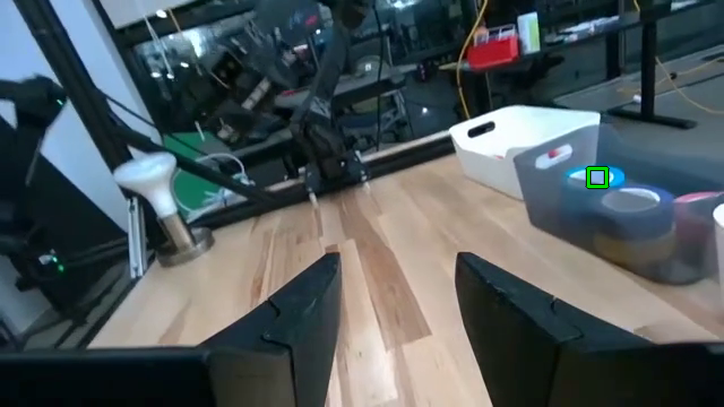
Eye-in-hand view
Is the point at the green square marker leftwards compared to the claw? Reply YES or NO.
NO.
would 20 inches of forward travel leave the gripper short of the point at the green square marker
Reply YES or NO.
NO.
